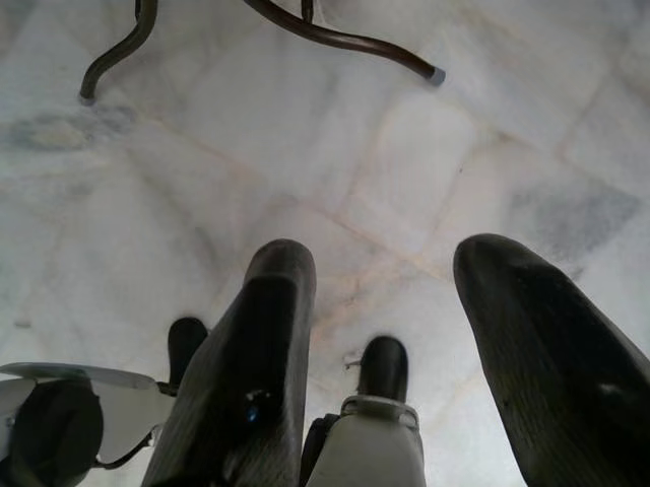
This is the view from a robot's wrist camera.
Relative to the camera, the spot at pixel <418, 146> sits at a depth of 0.670 m.
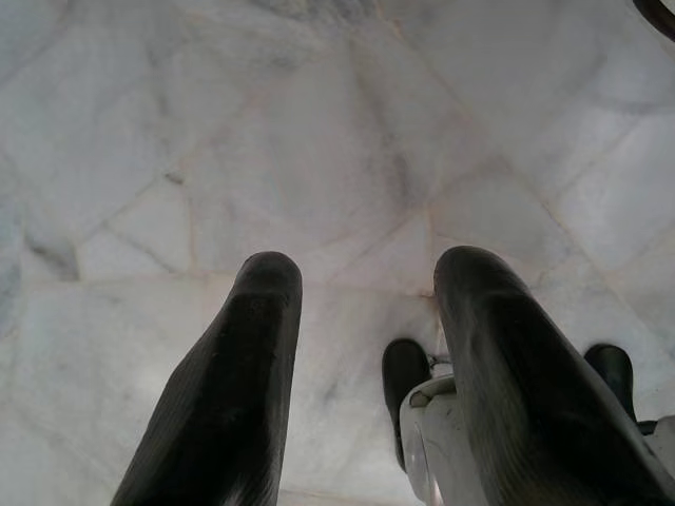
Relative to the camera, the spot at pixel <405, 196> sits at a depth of 0.667 m.
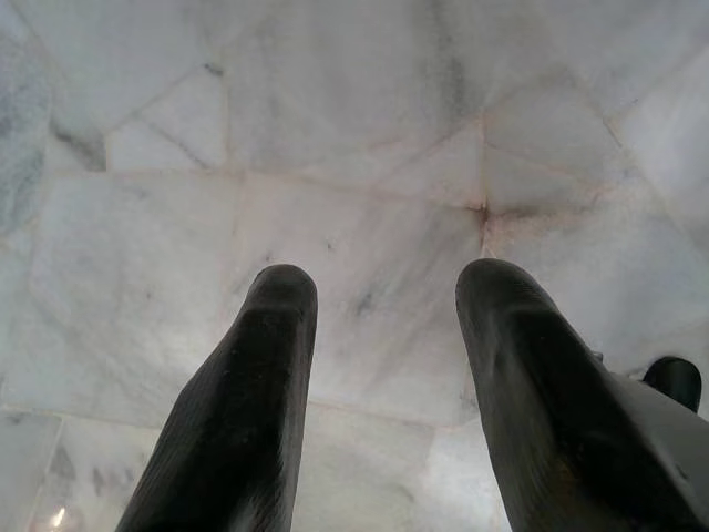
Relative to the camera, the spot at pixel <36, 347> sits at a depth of 0.711 m.
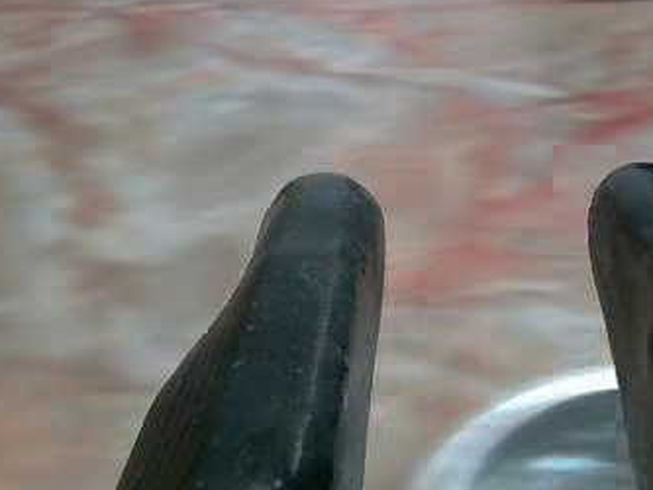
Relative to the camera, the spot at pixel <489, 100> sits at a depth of 0.537 m.
